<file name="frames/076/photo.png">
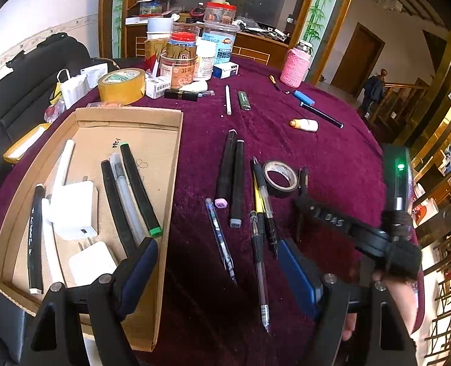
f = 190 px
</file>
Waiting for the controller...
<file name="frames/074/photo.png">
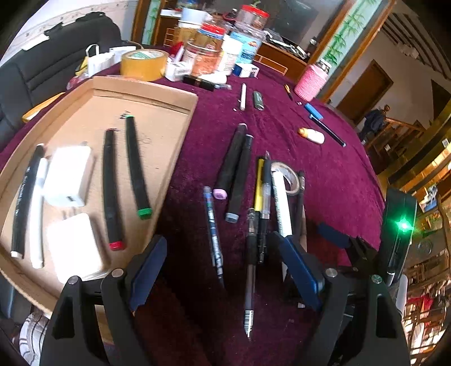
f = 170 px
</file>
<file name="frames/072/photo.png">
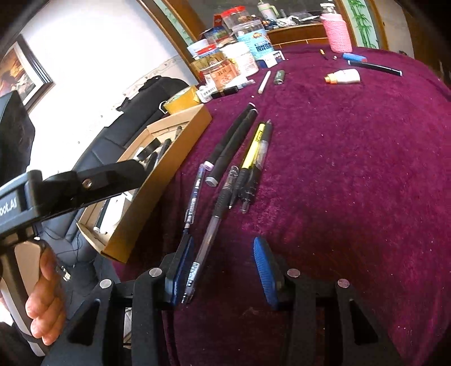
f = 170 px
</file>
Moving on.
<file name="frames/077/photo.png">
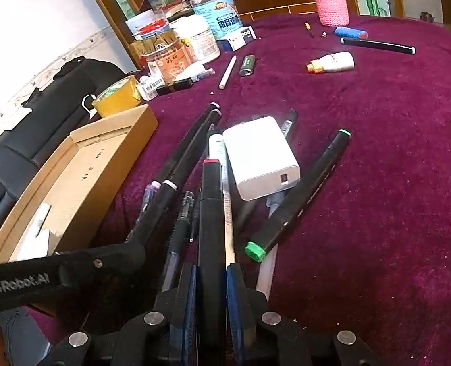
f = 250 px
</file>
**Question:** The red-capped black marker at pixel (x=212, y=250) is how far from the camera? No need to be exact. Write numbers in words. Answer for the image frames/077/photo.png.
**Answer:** Twelve centimetres.

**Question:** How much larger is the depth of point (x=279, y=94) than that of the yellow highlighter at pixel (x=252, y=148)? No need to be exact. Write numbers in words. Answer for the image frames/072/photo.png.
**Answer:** Seven centimetres.

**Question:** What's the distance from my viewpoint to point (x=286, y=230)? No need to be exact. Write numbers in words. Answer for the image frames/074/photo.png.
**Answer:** Eighteen centimetres.

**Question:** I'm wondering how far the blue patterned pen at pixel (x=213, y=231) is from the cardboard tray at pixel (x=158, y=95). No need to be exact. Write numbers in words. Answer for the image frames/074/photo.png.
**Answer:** Twenty-two centimetres.

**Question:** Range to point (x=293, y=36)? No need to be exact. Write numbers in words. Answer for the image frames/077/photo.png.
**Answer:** Forty-eight centimetres.

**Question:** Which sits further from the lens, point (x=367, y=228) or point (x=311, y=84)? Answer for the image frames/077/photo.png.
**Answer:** Point (x=311, y=84).

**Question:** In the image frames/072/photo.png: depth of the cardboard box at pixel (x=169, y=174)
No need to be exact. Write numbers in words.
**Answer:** Twenty-four centimetres.

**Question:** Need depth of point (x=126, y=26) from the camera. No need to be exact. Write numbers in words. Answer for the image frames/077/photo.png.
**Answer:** One hundred forty-five centimetres.

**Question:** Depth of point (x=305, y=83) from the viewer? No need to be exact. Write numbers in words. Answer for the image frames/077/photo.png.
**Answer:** Thirty-one centimetres.

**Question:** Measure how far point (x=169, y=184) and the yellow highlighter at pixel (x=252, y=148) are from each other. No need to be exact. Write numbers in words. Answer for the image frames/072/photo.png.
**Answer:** Thirteen centimetres.

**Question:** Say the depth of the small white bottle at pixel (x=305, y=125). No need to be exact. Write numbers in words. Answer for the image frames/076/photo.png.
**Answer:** Thirty-eight centimetres.

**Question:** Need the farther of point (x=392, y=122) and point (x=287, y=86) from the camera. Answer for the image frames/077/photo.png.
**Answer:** Point (x=287, y=86).

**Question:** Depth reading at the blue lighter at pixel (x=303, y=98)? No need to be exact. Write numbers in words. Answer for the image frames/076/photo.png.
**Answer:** Fifty-one centimetres.

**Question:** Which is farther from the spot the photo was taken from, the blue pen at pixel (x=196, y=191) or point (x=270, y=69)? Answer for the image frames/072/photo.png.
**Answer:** Point (x=270, y=69).

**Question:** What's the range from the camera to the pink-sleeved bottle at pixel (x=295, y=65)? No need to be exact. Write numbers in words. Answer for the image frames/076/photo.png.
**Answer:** Fifty-two centimetres.

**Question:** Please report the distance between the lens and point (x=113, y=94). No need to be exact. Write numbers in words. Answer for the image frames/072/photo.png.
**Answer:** One hundred eleven centimetres.

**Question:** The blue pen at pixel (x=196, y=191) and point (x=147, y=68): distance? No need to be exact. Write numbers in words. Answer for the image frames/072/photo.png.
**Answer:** One hundred eighty centimetres.

